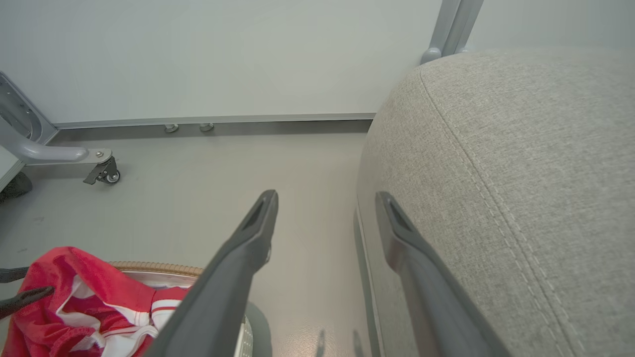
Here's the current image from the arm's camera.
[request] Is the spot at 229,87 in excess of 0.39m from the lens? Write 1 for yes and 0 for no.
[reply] 1
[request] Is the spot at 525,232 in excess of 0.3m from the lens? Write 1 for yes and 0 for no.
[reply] 0
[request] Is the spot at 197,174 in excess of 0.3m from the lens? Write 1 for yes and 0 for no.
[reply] 1
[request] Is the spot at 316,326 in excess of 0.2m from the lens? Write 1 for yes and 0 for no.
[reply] 1
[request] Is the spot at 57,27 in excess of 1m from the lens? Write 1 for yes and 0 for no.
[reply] 0
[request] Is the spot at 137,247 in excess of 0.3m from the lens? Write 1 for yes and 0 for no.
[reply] 1
